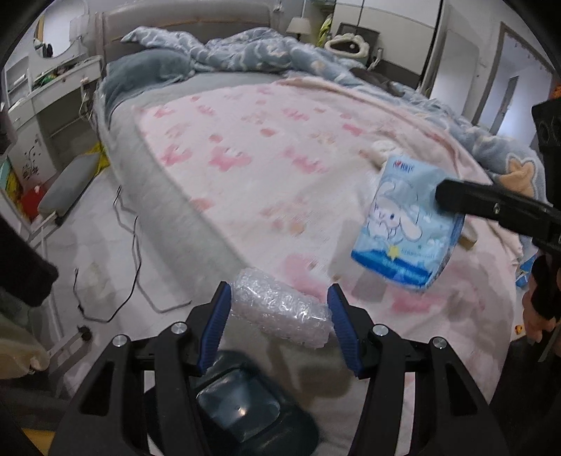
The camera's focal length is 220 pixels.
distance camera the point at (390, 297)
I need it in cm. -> It's roughly 16.8cm from the lens.
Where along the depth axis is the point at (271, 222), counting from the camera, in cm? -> 21.0cm or so.
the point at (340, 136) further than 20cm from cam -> yes
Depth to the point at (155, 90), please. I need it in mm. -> Roughly 536mm.
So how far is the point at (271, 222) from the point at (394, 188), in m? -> Estimated: 0.124m.
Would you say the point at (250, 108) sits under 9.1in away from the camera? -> no
